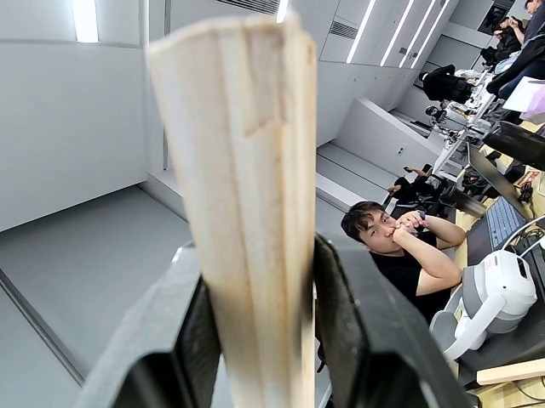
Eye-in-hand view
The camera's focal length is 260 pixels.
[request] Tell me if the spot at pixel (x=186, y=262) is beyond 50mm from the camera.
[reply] Yes.
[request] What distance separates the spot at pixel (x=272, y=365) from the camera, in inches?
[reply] About 3.1in.
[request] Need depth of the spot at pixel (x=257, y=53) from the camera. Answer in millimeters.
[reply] 46mm.
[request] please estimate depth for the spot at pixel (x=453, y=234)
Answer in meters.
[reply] Somewhere near 1.041m.
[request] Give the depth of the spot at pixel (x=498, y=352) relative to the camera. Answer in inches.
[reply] The spot at pixel (x=498, y=352) sits about 19.9in away.
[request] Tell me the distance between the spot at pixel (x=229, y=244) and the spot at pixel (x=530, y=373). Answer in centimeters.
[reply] Approximately 61.2cm.
